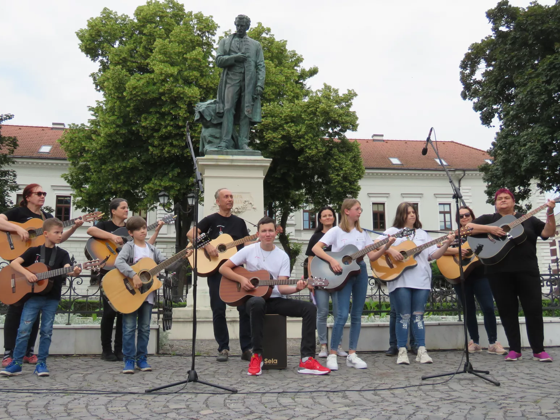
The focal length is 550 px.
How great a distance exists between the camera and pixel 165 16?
25.9 metres

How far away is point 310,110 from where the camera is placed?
2620 centimetres

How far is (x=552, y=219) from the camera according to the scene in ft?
20.5

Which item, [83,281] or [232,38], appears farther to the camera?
[232,38]

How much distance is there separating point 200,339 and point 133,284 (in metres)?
3.40

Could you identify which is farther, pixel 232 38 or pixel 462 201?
pixel 232 38

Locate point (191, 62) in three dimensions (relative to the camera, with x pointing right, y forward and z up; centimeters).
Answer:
(-391, 2436, 654)

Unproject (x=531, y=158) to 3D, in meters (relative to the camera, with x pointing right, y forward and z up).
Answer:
(9.79, 21.48, 2.01)

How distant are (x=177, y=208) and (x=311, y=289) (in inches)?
78.3

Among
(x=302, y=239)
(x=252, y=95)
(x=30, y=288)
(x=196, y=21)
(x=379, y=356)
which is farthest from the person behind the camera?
(x=302, y=239)

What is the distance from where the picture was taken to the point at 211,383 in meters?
5.10

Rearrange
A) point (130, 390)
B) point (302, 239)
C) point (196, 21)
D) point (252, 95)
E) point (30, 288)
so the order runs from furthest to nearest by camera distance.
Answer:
1. point (302, 239)
2. point (196, 21)
3. point (252, 95)
4. point (30, 288)
5. point (130, 390)

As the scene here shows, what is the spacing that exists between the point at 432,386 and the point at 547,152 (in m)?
19.5

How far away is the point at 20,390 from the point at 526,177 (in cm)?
2240

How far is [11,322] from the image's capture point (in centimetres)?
626

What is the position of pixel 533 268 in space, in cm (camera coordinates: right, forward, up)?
(299, 650, -69)

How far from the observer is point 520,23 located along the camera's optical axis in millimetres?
23419

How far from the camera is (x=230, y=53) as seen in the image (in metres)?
10.7

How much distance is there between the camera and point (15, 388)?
5091mm

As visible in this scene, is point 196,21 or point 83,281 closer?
point 83,281

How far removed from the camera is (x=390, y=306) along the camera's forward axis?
7.42m

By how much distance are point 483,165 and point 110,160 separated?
17492 mm

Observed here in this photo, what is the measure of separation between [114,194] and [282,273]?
2018cm
